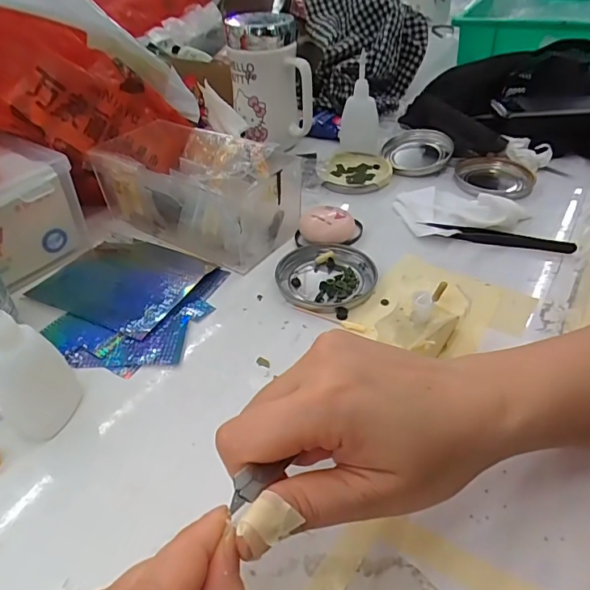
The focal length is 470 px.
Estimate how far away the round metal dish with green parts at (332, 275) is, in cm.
38.2
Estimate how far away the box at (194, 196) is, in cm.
43.5
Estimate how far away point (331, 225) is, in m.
0.409
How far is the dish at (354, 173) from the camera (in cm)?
51.6
